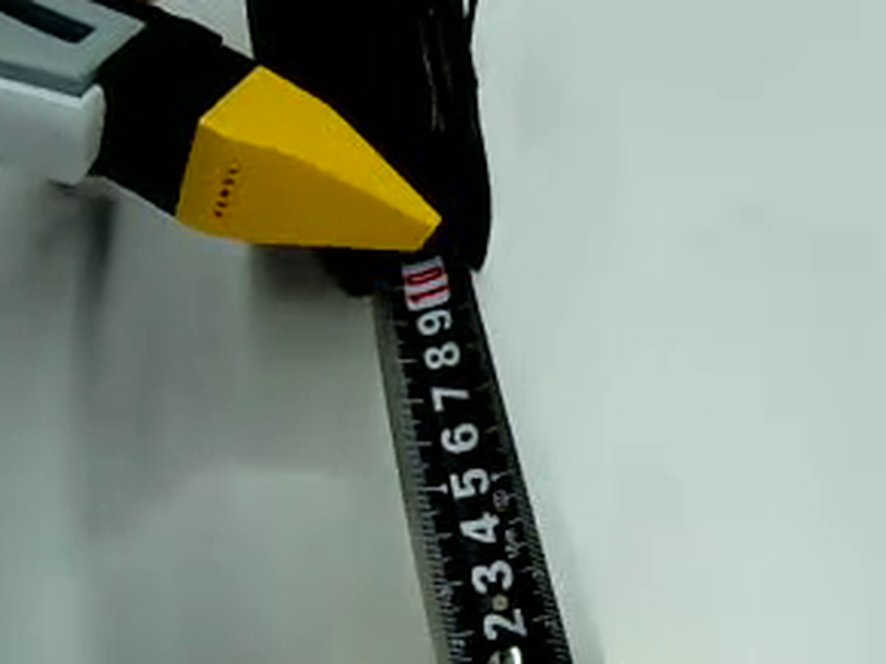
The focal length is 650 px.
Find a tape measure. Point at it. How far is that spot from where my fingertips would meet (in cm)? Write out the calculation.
Where the fingertips would meet: pixel (547, 661), depth ≈ 12.5 cm
Tape measure: pixel (491, 589), depth ≈ 11.0 cm
Forward = object depth - fingertip depth = 11.0 - 12.5 = -1.5 cm
Right of the fingertips ≈ -1.1 cm
Down from the fingertips ≈ -2.2 cm
Straight-line distance = √(forward² + right² + down²) = √((-1.5)² + (-1.1)² + (-2.2)²) = 2.9 cm
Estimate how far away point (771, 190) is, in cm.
17.7
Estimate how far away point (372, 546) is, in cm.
14.1
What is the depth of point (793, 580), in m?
0.134
